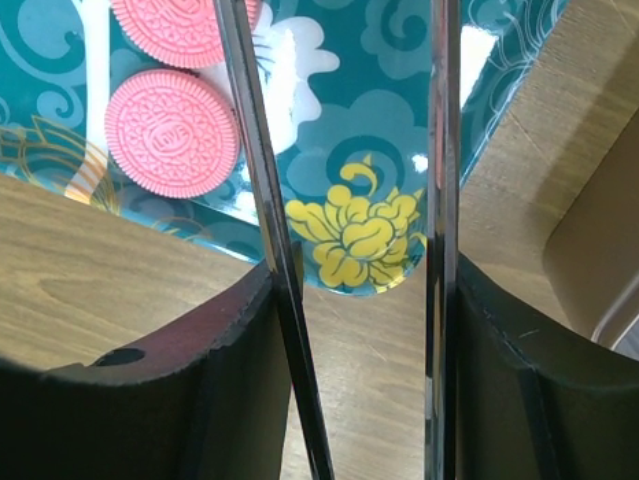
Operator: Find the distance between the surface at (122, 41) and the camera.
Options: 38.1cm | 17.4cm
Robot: 17.4cm
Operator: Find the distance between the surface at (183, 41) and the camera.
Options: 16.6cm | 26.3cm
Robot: 16.6cm
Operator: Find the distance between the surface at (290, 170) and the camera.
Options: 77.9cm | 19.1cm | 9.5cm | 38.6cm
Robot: 19.1cm
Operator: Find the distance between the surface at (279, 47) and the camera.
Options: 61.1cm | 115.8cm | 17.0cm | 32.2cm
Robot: 17.0cm
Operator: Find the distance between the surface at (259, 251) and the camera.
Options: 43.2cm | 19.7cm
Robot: 19.7cm
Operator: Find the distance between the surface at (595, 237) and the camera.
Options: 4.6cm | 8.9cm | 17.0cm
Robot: 17.0cm
